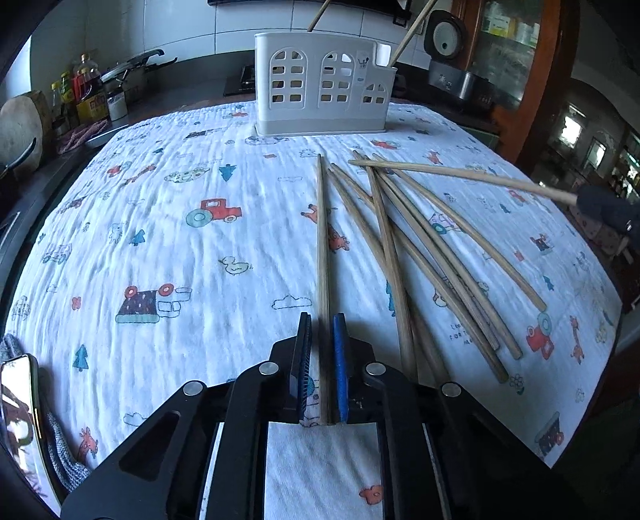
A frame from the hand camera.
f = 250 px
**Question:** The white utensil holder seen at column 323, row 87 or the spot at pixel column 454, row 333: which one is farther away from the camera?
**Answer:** white utensil holder seen at column 323, row 87

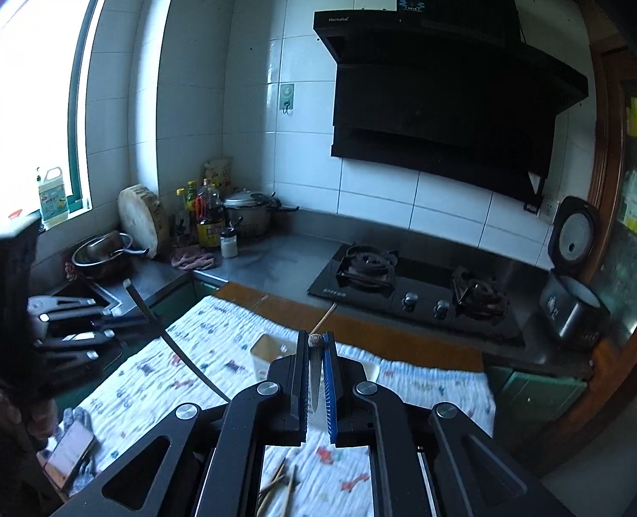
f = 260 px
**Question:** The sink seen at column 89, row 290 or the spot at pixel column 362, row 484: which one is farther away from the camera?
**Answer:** sink seen at column 89, row 290

